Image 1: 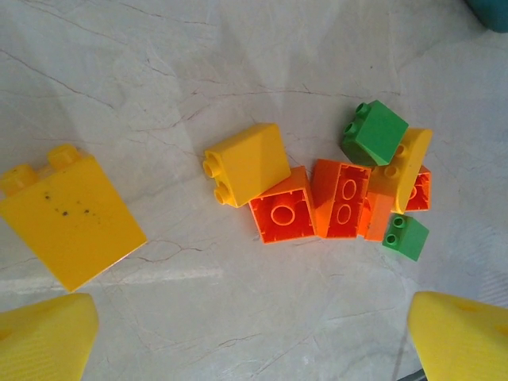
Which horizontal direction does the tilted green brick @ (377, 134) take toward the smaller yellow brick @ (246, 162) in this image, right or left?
Left
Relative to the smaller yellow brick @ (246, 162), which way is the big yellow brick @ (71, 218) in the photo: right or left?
Left
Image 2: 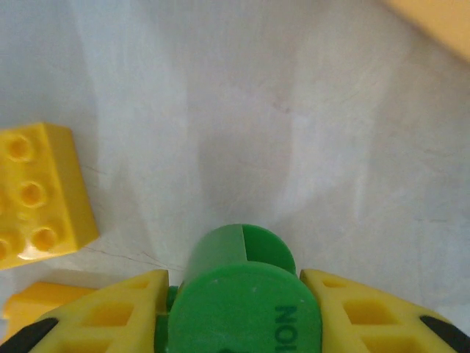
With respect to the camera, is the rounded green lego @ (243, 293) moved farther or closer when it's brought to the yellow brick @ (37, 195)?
Farther
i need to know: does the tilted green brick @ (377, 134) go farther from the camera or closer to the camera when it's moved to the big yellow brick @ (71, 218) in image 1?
Closer
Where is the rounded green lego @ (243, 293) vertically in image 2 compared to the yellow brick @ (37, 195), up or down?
Down
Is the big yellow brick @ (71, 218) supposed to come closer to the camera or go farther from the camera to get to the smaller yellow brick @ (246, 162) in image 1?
Farther
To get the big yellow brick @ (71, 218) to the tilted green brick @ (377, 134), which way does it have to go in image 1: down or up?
Up
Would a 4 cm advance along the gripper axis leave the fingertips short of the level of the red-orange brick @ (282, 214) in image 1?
Yep
